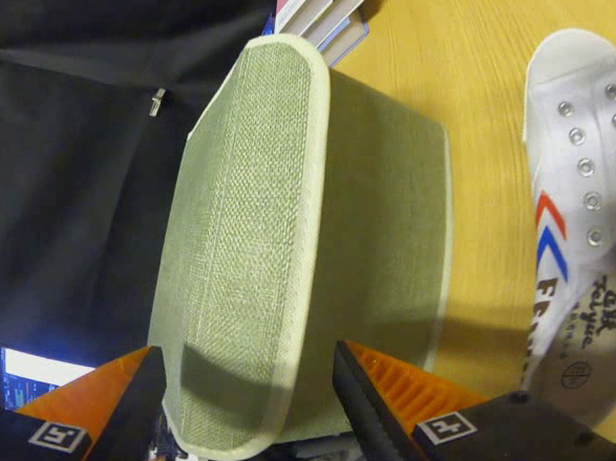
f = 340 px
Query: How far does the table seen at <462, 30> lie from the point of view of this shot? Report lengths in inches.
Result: 9.7
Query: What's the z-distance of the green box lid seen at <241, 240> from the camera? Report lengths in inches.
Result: 5.9
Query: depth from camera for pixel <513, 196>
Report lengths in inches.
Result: 8.1
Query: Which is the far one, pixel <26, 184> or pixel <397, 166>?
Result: pixel <26, 184>
